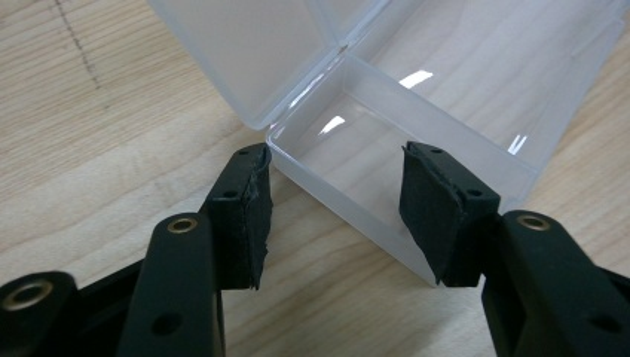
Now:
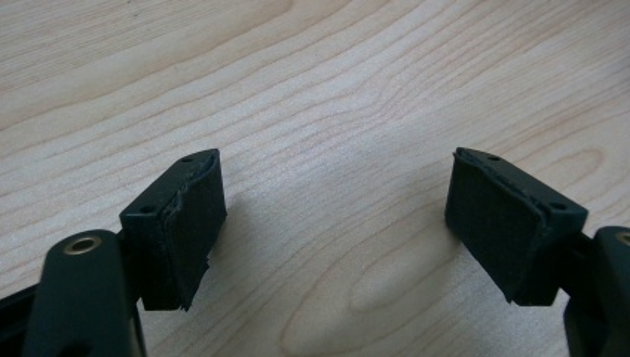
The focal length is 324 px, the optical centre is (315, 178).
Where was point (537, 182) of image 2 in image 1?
on the gripper
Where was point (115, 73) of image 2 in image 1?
[85, 192]
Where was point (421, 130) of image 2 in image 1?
hidden
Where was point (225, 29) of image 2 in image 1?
[212, 125]
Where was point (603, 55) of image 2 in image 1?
out of view
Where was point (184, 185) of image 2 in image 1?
on the gripper
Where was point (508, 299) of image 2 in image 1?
on the gripper
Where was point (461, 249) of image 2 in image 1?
on the gripper
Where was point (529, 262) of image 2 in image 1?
on the gripper
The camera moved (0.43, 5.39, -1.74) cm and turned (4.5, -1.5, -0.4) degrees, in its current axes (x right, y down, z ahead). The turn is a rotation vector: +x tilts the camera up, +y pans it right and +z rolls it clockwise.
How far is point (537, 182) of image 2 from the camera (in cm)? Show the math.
In image 1: it moves with the camera, so can't triangulate
Depth by eye ≈ 6.6 cm
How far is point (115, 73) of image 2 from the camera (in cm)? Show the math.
In image 1: (85, 192)
Lens distortion: small
Without the rotation = (85, 192) rotated by (-4.5, 1.5, 0.4) degrees = (96, 216)
Disparity in y = 216 - 73 = 143 px
Pixels from centre = 216 - 178 = 38 px
Depth = (focal length · move down - pixels from centre · move ahead) / disparity = (324 · 5.39 - 38 · (-1.74)) / 143 = (1746.36 - (-66.12)) / 143 = 1812.48 / 143 = 12.7 cm
